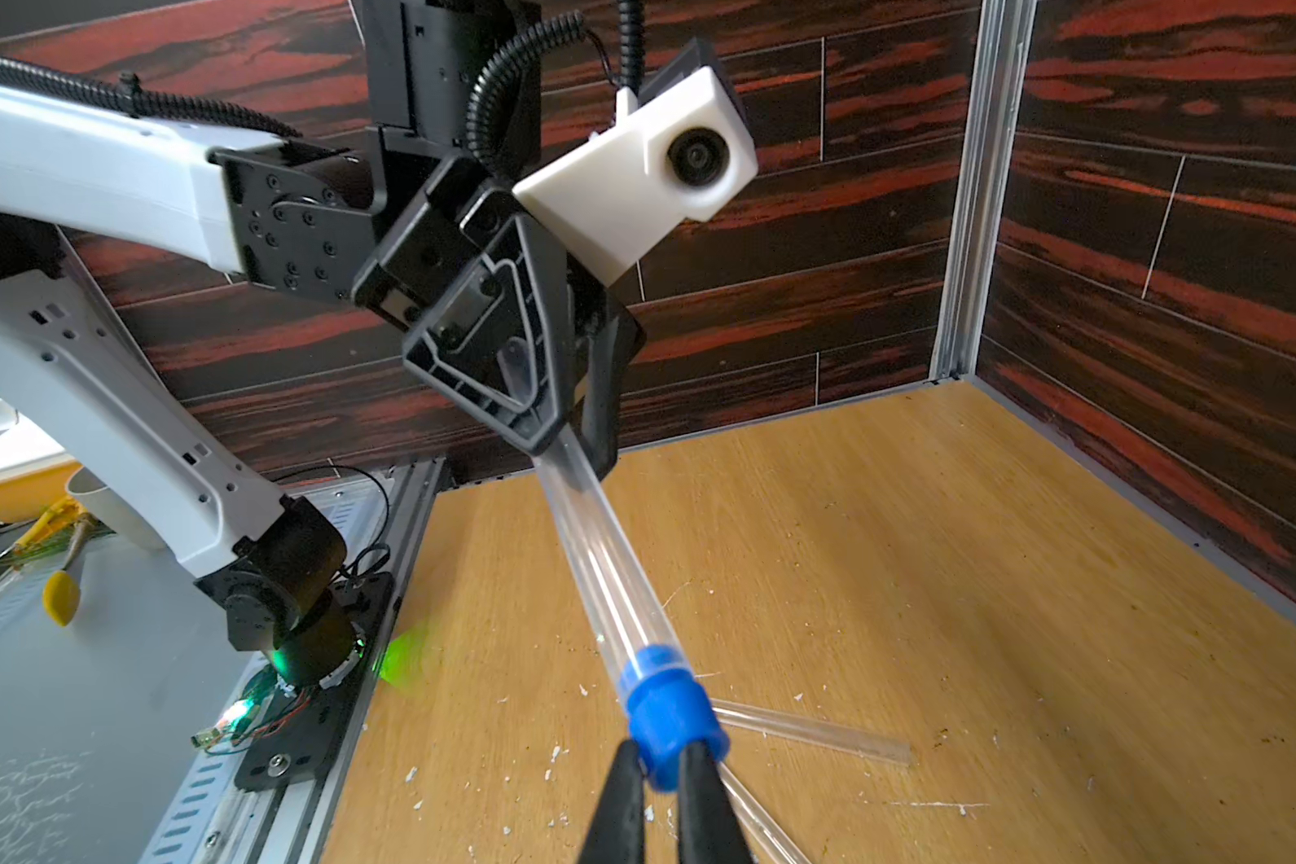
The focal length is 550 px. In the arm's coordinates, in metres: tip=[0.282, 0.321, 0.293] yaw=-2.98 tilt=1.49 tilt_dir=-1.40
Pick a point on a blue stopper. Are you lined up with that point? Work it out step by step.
Blue stopper: pixel (668, 708)
Where the gripper would land, going straight down: (652, 766)
Error right in the picture ≈ 0.004 m
Error up in the picture ≈ 0.004 m
Picture right, in the arm's axes = (cos(yaw), sin(yaw)) = (cos(-2.98), sin(-2.98)) = (-0.987, -0.161)
Picture up, in the arm's axes = (-sin(yaw), cos(yaw)) = (0.161, -0.987)
Move = error right · picture right + error up · picture up = 0.004 · (-0.987, -0.161) + 0.004 · (0.161, -0.987) = (-0.003, -0.005) m
Goal = tip + move = (0.282, 0.321) + (-0.003, -0.005) = (0.279, 0.316) m
Distance to move = √((-0.003)² + (-0.005)²) = 0.006 m
Lined up (within 0.02 m)? 0.006 < 0.02, so yes
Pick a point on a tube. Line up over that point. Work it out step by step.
Tube: pixel (842, 738)
Where the gripper would land, going straight down: (652, 766)
Error right in the picture ≈ 0.100 m
Error up in the picture ≈ 0.173 m
Picture right, in the arm's axes = (cos(yaw), sin(yaw)) = (cos(-2.98), sin(-2.98)) = (-0.987, -0.161)
Picture up, in the arm's axes = (-sin(yaw), cos(yaw)) = (0.161, -0.987)
Move = error right · picture right + error up · picture up = 0.100 · (-0.987, -0.161) + 0.173 · (0.161, -0.987) = (-0.071, -0.187) m
Goal = tip + move = (0.282, 0.321) + (-0.071, -0.187) = (0.211, 0.134) m
Distance to move = √((-0.071)² + (-0.187)²) = 0.200 m
Already lined up (within 0.02 m)? 0.200 ≥ 0.02, so no
